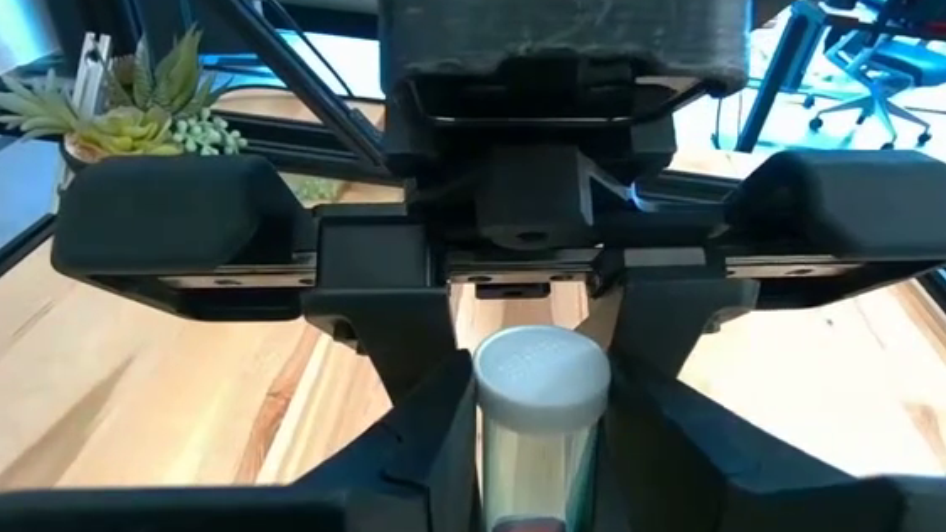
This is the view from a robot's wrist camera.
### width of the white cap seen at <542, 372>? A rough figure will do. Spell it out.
Two centimetres.

